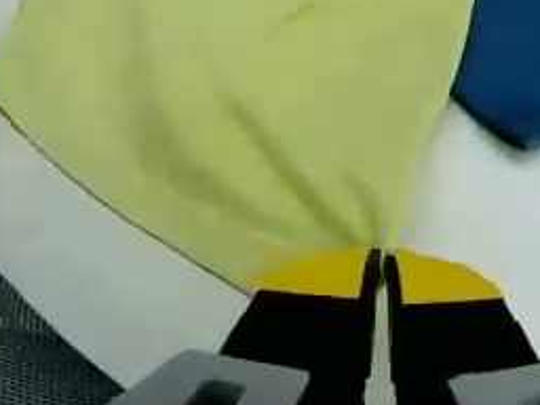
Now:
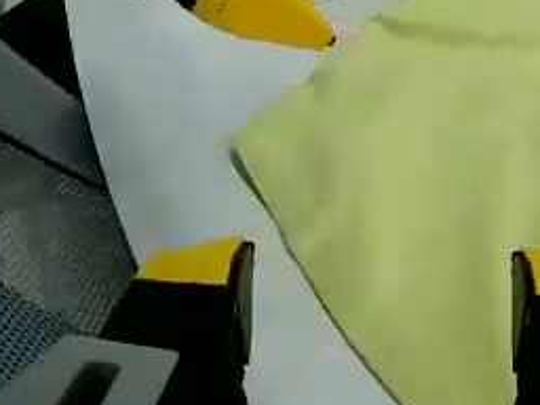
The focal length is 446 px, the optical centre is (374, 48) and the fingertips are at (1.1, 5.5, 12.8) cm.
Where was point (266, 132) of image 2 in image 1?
out of view
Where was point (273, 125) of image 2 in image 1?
[1, 53]
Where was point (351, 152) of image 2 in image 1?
[49, 38]
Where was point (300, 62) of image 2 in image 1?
out of view
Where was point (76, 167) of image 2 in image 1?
out of view
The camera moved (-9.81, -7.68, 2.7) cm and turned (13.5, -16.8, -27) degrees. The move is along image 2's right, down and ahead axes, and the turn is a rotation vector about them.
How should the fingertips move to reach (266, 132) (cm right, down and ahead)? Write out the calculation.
In image 1: out of view, so can't triangulate
Depth by eye: about 24.3 cm
Right of the camera: about -6.1 cm
Down from the camera: about 4.7 cm
Offset = (right, down, depth) - fingertips = (-6.1, 4.7, 24.3) - (1.1, 5.5, 12.8) = (-7.2, -0.8, 11.5) cm
Between the fingers? no
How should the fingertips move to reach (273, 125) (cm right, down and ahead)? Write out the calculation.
In image 1: (1, 53)
Lens distortion: too large to triangulate
Depth by eye: about 24.7 cm
Right of the camera: about -5.8 cm
Down from the camera: about 4.4 cm
Offset = (right, down, depth) - fingertips = (-5.8, 4.4, 24.7) - (1.1, 5.5, 12.8) = (-6.9, -1.1, 11.9) cm
Between the fingers? no
